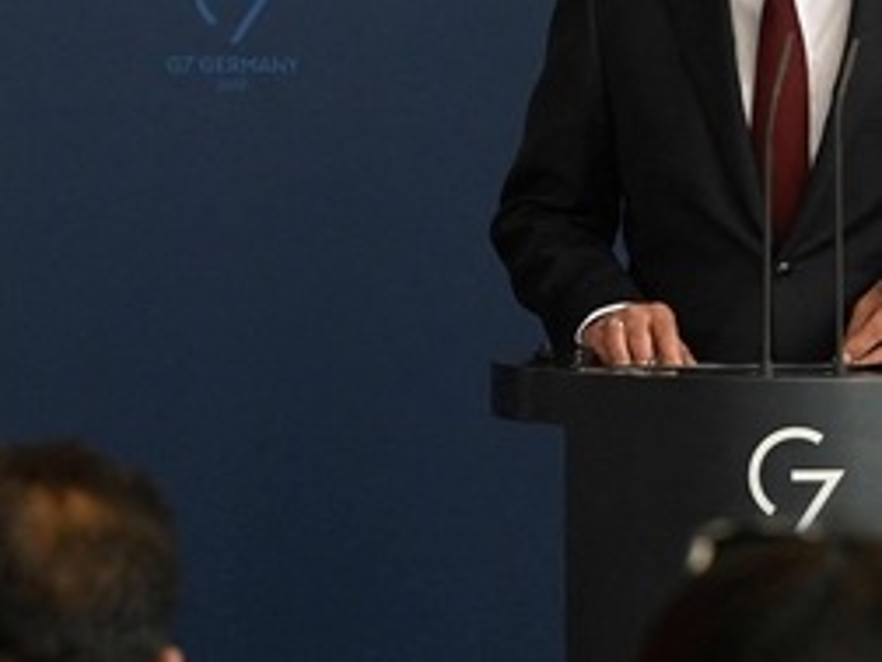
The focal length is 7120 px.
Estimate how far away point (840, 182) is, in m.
7.421
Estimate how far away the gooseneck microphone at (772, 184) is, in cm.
767.9
